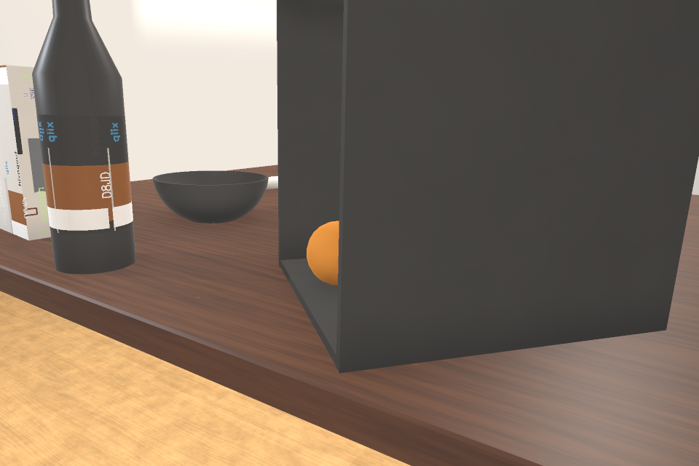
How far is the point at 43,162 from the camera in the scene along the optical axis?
0.473 metres

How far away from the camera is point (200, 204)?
0.672m

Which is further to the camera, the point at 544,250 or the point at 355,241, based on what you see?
the point at 544,250

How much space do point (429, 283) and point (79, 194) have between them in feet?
1.132

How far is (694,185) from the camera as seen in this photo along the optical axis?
2686 millimetres

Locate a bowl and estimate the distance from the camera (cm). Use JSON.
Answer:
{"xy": [211, 196], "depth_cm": 66.6}

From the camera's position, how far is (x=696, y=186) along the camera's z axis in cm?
267.9

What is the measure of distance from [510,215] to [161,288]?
12.18 inches

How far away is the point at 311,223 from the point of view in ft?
1.722

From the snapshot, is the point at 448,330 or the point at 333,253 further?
the point at 333,253

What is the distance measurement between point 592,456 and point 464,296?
117mm

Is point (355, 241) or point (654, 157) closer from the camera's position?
point (355, 241)

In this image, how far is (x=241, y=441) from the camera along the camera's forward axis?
1418mm

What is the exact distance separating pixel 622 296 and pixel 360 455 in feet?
3.808

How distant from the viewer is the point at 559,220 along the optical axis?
0.339 meters

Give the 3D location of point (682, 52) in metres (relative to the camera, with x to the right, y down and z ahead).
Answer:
(0.223, -0.121, 0.336)

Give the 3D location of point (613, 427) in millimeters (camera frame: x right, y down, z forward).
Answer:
(141, 104, 268)

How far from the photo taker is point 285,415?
154.5 cm
